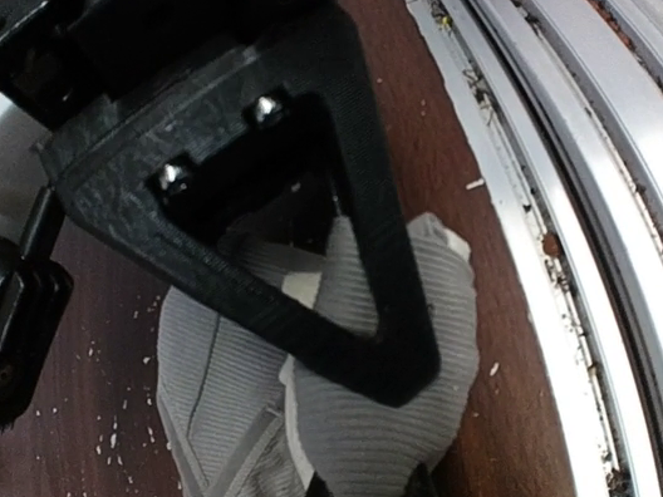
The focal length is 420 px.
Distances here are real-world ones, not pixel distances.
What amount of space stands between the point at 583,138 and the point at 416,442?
0.353 ft

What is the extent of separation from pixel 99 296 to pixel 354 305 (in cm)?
17.6

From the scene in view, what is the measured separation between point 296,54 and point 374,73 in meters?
0.10

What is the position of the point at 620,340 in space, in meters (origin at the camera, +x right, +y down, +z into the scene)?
(0.089, 0.028, 0.107)

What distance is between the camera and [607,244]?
11.5 cm

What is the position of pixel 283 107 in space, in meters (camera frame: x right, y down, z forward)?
(-0.009, -0.026, 0.075)

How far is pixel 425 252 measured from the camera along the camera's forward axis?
0.10 m

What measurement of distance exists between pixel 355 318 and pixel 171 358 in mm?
99

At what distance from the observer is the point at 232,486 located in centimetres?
12.4

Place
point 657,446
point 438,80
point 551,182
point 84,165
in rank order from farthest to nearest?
point 438,80
point 551,182
point 657,446
point 84,165

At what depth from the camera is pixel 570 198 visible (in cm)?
12.6

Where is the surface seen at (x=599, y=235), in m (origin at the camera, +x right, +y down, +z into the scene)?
(0.086, -0.005, 0.118)

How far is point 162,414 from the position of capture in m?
0.15

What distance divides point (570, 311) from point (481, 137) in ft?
0.22

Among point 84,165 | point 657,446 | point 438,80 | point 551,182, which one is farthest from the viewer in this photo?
point 438,80

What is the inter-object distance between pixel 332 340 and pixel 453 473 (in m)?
0.06

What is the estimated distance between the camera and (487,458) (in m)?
0.10

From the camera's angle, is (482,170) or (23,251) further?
(482,170)

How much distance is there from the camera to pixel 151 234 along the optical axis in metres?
0.07

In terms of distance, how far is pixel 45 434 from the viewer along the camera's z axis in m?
0.20

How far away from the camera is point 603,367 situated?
108mm

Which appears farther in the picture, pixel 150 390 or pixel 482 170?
pixel 150 390

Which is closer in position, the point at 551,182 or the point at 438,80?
the point at 551,182
